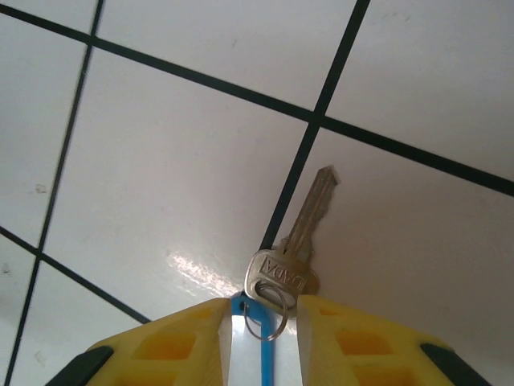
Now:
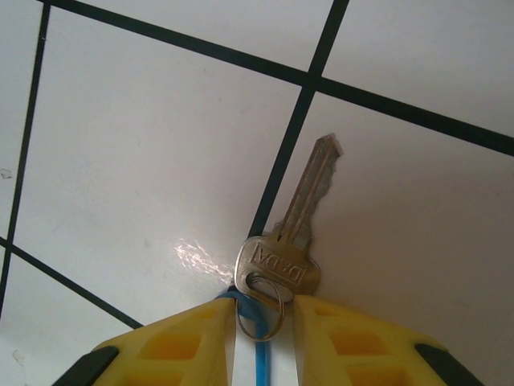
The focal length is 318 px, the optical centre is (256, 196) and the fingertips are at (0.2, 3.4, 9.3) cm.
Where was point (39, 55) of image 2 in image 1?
[80, 86]
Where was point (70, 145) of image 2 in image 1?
[102, 165]
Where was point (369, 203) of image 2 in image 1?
[362, 225]
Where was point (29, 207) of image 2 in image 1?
[61, 219]
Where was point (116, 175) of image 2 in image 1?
[143, 193]
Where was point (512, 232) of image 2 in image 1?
[482, 247]
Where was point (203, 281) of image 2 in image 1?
[219, 287]
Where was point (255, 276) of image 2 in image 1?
[262, 284]
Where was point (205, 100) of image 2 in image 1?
[225, 131]
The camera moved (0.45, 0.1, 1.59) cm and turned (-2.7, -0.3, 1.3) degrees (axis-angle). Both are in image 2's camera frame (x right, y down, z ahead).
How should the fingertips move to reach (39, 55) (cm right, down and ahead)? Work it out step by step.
Match in image 1: (80, 86)
Lens distortion: small
Corrected for the turn = (80, 86) rotated by (2.7, 0.3, -1.3) degrees = (76, 73)
Shift in x = 76 - 39 = 37 px
Pixels from centre = 76 - 256 = -180 px
Depth = (focal length * move right - pixels from centre * move ahead) / shift = (318 * 0.45 - (-180) * 1.59) / 37 = (143.1 - (-286.2)) / 37 = 429.3 / 37 = 11.6 cm
Right of the camera = (x - centre x) * depth / focal length = (39 - 256) * 11.6 / 318 = -7.9 cm
Down from the camera = (y - centre y) * depth / focal length = (55 - 196) * 11.6 / 318 = -5.1 cm
From the fingertips = (right, down, depth) - fingertips = (-7.9, -5.1, 11.6) - (0.2, 3.4, 9.3) = (-8.1, -8.5, 2.3) cm
Between the fingers? no
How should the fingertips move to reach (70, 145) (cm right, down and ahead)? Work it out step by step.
Match in image 1: (102, 165)
Lens distortion: small
Corrected for the turn = (102, 165) rotated by (2.7, 0.3, -1.3) degrees = (102, 153)
Shift in x = 102 - 70 = 32 px
Pixels from centre = 102 - 256 = -154 px
Depth = (focal length * move right - pixels from centre * move ahead) / shift = (318 * 0.45 - (-154) * 1.59) / 32 = (143.1 - (-244.86)) / 32 = 387.96 / 32 = 12.1 cm
Right of the camera = (x - centre x) * depth / focal length = (70 - 256) * 12.1 / 318 = -7.1 cm
Down from the camera = (y - centre y) * depth / focal length = (145 - 196) * 12.1 / 318 = -1.9 cm
From the fingertips = (right, down, depth) - fingertips = (-7.1, -1.9, 12.1) - (0.2, 3.4, 9.3) = (-7.3, -5.3, 2.8) cm
Between the fingers? no
